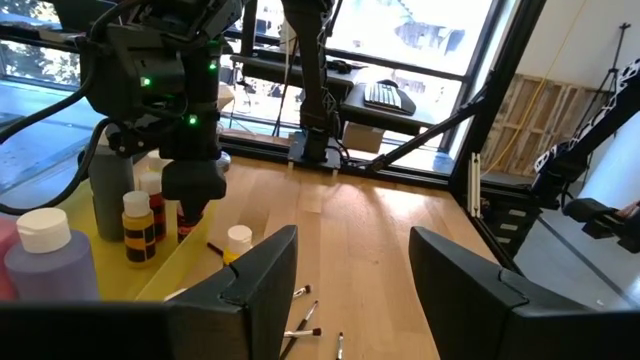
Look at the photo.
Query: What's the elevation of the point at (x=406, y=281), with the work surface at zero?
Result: Around 0.000 meters.
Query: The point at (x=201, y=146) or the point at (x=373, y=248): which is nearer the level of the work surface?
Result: The point at (x=373, y=248).
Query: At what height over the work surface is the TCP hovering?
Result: Around 0.269 meters.
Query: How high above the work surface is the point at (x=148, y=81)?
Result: Around 0.257 meters.
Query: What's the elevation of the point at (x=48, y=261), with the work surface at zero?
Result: Around 0.144 meters.
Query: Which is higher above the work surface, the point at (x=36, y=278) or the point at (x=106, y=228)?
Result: The point at (x=36, y=278).
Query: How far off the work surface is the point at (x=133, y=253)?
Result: Around 0.030 meters.
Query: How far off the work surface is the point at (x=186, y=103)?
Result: Around 0.228 meters.
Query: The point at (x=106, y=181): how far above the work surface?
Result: Around 0.102 meters.
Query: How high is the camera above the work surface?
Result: Around 0.334 meters.
